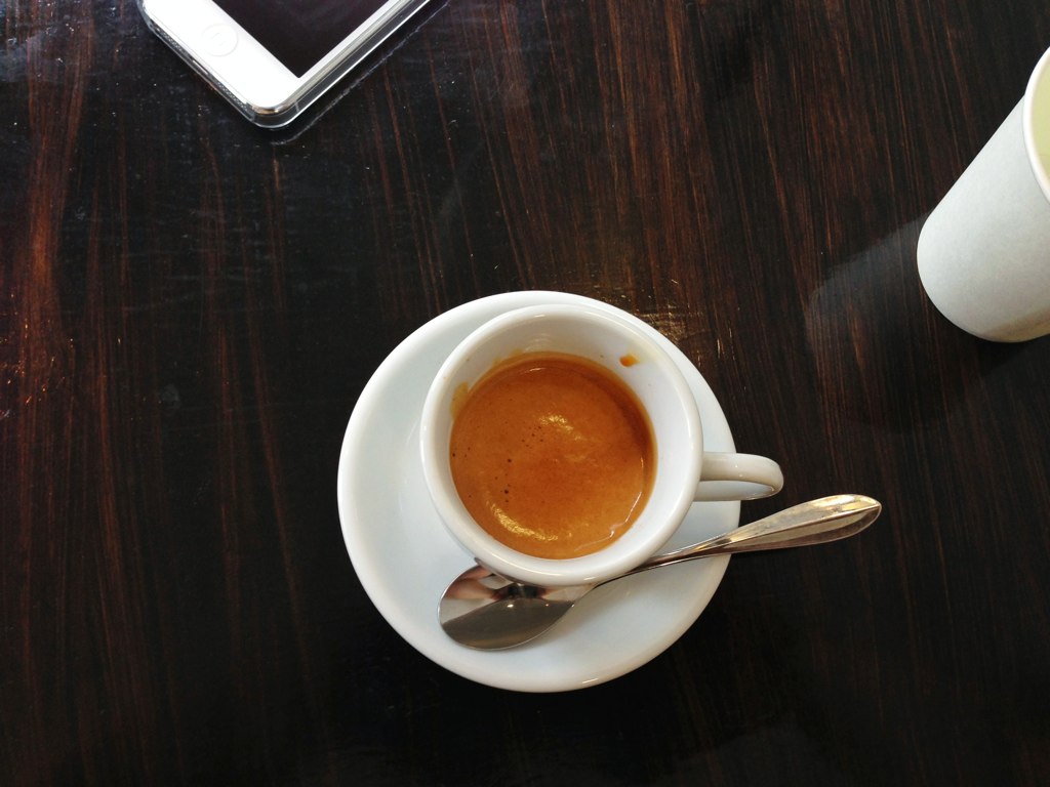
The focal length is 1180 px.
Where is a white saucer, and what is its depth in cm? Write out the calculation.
Location: (436, 560)
Endpoints: (351, 424), (669, 645)
Span in the image = sqrt((669 - 351)^2 + (645 - 424)^2) = 387 px
Actual span: about 11.1 cm
Depth = focal length * actual span / span in the image = 1180 * 11.1 / 387 = 33.8 cm
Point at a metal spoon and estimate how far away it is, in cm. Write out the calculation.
Location: (541, 608)
Endpoints: (441, 626), (879, 504)
Span in the image = sqrt((879 - 441)^2 + (626 - 504)^2) = 455 px
Actual span: about 12.9 cm
Depth = focal length * actual span / span in the image = 1180 * 12.9 / 455 = 33.5 cm
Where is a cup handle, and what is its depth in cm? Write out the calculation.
Location: (738, 478)
Endpoints: (700, 478), (783, 475)
Span in the image = sqrt((783 - 700)^2 + (478 - 475)^2) = 83 px
Actual span: about 2.2 cm
Depth = focal length * actual span / span in the image = 1180 * 2.2 / 83 = 31.3 cm
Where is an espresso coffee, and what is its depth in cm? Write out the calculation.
Location: (553, 453)
Endpoints: (475, 384), (630, 525)
Span in the image = sqrt((630 - 475)^2 + (525 - 384)^2) = 210 px
Actual span: about 6.1 cm
Depth = focal length * actual span / span in the image = 1180 * 6.1 / 210 = 34.3 cm
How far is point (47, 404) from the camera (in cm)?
36.0
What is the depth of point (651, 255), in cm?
37.9
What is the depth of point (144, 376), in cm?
36.4
